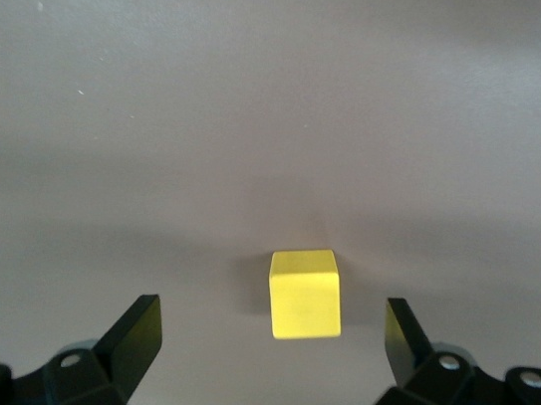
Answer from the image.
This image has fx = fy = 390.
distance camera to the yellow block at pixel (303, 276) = 26.8 cm
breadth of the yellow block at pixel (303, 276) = 4.8 cm
